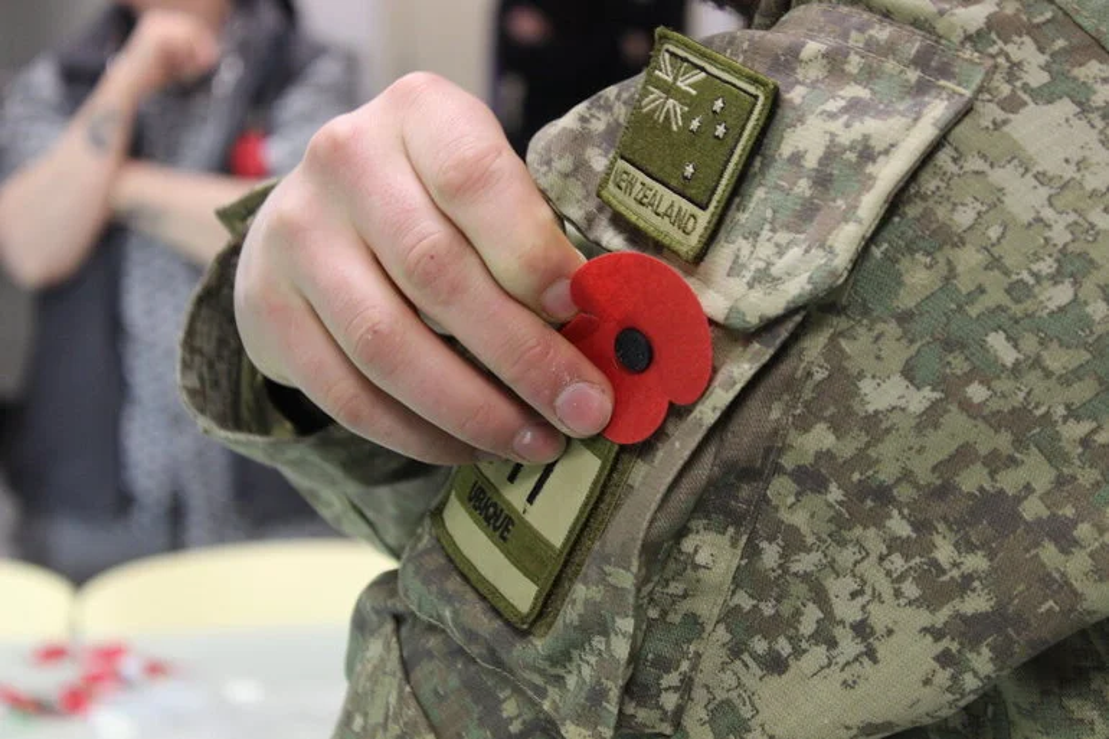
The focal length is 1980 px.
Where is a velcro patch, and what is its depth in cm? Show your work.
Pixel: (687, 141)
Edges: (656, 236), (713, 52)
Size in pixels = √((713 − 656)² + (236 − 52)²) = 193 px
Actual size ≈ 7.3 cm
Depth = focal length × actual size / size in pixels = 1980 × 7.3 / 193 = 74.9 cm
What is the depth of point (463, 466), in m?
0.855
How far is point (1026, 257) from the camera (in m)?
0.700
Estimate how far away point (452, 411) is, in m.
0.805
